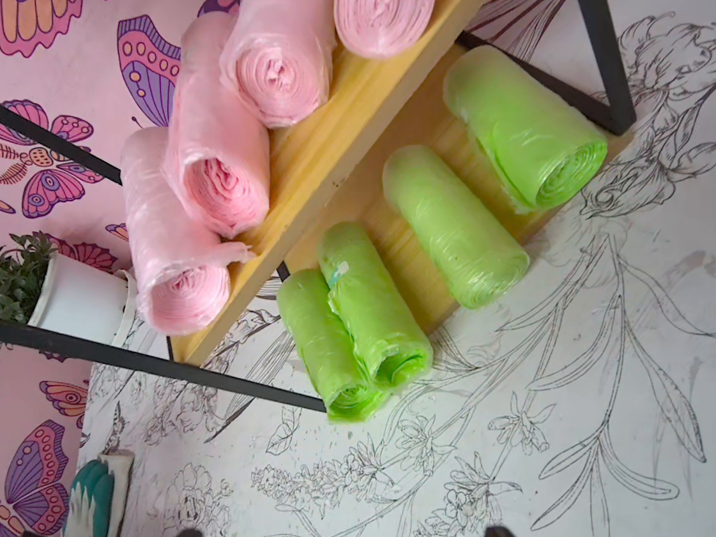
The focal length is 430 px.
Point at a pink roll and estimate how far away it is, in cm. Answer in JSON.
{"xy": [217, 160], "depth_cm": 22.0}
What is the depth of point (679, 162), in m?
0.271
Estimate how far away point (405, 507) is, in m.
0.329
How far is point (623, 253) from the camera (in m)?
0.278
